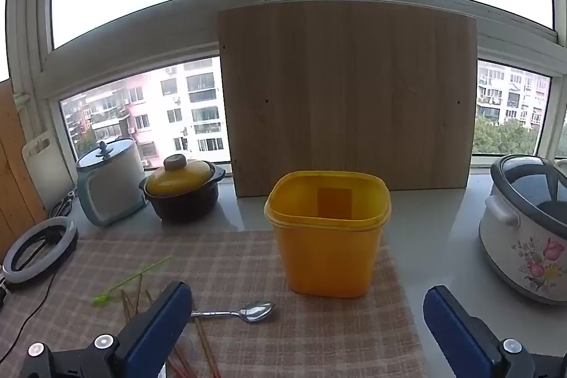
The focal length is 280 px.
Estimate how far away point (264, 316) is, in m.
0.342
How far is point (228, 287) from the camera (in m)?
0.397
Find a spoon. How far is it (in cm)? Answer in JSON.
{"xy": [256, 311], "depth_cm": 34.4}
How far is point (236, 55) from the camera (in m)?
0.487
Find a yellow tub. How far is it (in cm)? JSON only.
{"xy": [324, 227], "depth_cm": 29.2}
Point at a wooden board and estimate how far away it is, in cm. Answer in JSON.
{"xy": [349, 85], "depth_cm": 51.5}
